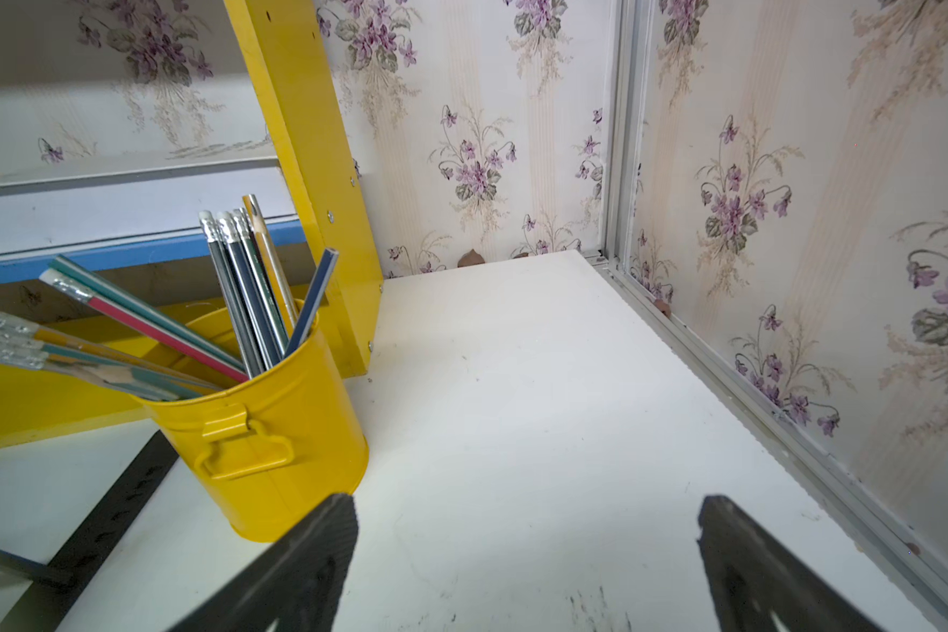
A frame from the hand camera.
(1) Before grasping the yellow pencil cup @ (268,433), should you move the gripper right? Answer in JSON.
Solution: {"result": false}
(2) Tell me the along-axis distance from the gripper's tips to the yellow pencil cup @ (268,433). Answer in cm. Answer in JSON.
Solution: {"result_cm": 8.0}
